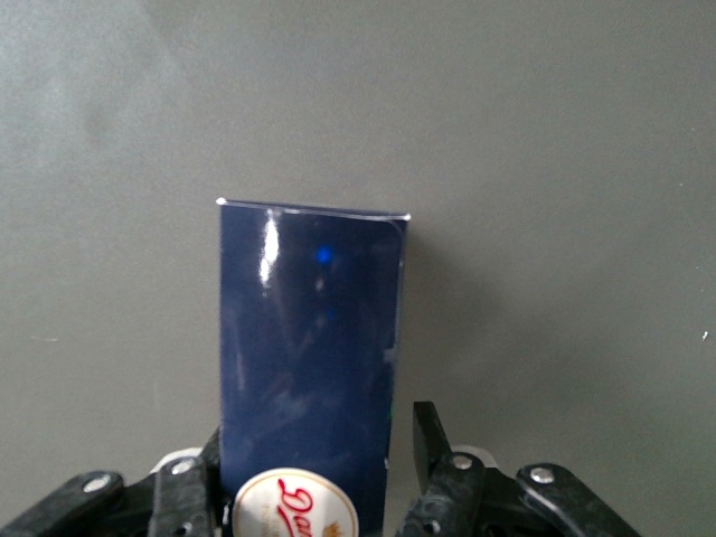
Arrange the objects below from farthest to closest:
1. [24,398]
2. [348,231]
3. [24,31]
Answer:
[24,398], [24,31], [348,231]

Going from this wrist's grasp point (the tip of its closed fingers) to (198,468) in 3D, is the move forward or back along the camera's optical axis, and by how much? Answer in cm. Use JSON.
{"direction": "back", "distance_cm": 5.1}

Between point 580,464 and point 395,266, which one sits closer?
point 395,266

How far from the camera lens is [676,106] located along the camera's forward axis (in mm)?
203

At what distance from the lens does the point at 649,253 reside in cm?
21.4

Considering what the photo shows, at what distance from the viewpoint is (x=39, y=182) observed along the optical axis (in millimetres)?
214

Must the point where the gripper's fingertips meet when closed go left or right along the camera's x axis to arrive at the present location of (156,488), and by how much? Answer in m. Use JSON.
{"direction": "left", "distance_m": 0.037}

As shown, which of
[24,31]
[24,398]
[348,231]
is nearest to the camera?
[348,231]

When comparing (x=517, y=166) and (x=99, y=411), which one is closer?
(x=517, y=166)

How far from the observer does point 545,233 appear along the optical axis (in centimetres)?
21.4

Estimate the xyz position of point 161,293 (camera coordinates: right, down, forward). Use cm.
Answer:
(-10.2, 1.0, 22.1)

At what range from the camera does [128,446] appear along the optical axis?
9.24 inches

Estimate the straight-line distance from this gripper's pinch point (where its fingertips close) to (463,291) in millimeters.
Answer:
95

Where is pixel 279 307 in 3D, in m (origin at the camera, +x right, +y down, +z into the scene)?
(-0.019, 0.008, 0.100)

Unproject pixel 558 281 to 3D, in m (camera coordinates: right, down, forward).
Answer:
(0.099, 0.004, 0.217)

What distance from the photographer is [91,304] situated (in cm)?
22.3

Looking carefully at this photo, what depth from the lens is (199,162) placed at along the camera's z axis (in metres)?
0.211

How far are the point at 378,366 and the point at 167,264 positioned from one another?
0.158 metres

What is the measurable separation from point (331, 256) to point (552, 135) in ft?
0.523

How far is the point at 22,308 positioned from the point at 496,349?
0.246 meters

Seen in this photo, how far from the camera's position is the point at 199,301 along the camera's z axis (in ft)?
0.727

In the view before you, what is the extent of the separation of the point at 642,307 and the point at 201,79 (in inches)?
9.62

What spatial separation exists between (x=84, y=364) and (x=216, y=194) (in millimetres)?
116

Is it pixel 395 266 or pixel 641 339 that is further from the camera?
pixel 641 339

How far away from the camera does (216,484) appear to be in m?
0.118

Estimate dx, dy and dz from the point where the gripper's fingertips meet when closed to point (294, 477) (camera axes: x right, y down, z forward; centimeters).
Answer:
(-0.4, -0.3, -5.9)

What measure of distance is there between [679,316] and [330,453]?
0.205 meters
